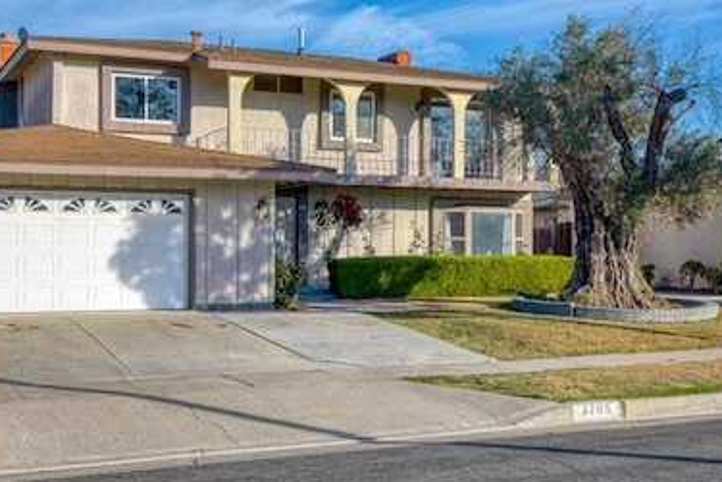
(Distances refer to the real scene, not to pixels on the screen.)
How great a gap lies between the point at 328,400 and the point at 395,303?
10627mm

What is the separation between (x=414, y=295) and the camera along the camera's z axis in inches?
921

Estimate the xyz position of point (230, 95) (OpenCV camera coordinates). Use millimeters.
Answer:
(-3017, -3351, 22967)

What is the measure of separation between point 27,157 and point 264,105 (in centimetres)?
827

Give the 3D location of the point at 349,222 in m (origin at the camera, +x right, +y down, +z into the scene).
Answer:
(-0.29, -0.46, 24.74)

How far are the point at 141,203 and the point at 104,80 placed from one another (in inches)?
207

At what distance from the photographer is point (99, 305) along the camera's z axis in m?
18.5

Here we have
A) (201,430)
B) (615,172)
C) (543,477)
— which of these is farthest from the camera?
(615,172)

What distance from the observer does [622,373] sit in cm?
1300

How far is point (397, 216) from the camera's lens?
2561 cm

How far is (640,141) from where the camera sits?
19.7 m

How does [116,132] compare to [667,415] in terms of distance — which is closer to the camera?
[667,415]

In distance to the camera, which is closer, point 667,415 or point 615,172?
point 667,415

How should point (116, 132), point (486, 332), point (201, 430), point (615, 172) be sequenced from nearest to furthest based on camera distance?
point (201, 430)
point (486, 332)
point (615, 172)
point (116, 132)

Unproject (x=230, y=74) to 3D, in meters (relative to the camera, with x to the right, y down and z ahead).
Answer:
(-3.03, -3.86, 23.07)

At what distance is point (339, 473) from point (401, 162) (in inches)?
725

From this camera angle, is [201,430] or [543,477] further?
[201,430]

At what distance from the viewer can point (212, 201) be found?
1930cm

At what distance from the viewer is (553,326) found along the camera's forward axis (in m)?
17.1

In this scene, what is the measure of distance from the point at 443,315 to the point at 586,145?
4136mm

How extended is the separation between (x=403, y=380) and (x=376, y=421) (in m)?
2.21

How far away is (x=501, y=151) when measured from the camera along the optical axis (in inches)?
826

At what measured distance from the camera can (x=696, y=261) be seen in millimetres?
27888
